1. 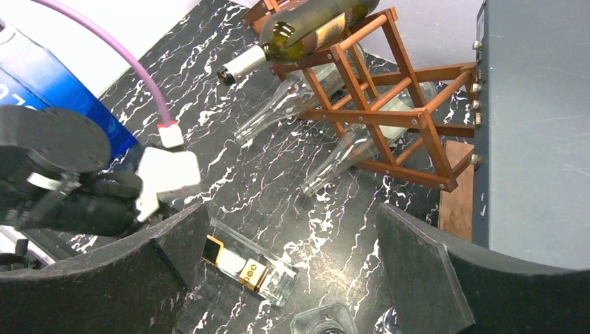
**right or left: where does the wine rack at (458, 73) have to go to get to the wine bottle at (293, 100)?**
left

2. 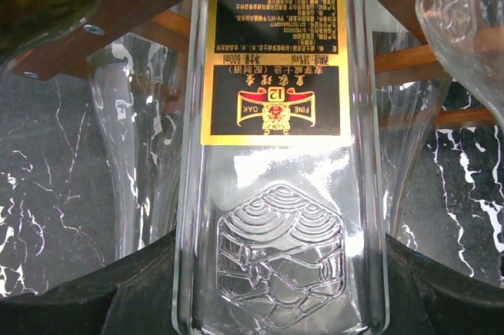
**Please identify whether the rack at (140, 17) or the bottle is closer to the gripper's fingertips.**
bottle

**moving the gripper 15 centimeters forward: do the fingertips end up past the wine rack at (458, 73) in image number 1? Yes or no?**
No.

